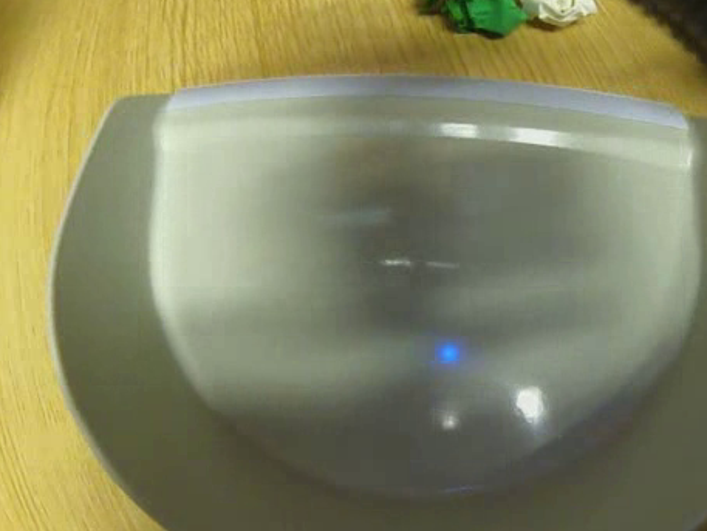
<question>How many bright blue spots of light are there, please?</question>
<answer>Just one.</answer>
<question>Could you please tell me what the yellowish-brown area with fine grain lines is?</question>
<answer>It is a wooden or wood-effect surface that the other things are resting on.</answer>
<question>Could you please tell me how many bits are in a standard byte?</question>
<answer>Eight bits.</answer>
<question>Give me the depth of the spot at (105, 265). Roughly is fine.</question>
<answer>About 139 mm.</answer>
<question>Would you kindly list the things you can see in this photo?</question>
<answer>I can see a large, glossy grey dish-like object, a crumpled green item, a crumpled white item and part of something dark in a corner, all on a wood-grain surface.</answer>
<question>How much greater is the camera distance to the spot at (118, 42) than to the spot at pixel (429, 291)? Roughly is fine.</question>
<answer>About 79 mm.</answer>
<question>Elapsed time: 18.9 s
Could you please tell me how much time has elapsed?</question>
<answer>The elapsed time is 18.9 seconds.</answer>
